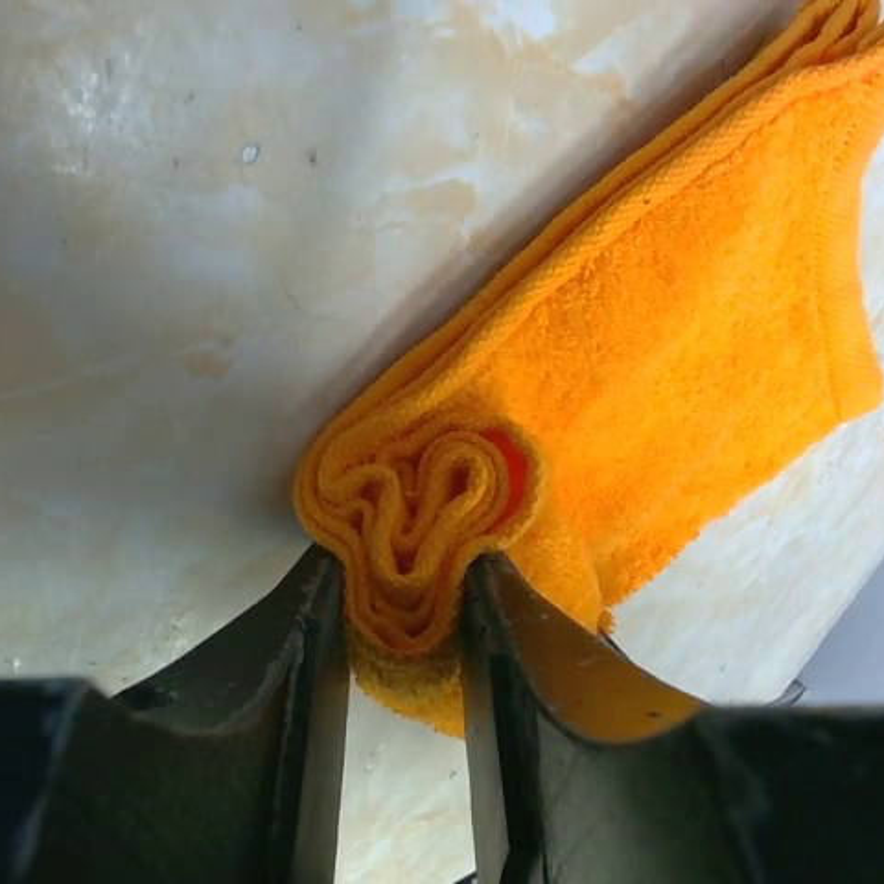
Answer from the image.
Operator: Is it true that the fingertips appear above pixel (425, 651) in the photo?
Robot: Yep.
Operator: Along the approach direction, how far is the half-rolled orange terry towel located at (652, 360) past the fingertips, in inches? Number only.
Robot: 1.5
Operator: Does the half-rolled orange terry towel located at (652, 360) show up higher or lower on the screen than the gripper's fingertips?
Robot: Higher.
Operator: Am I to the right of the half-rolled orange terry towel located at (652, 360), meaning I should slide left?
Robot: Nope.
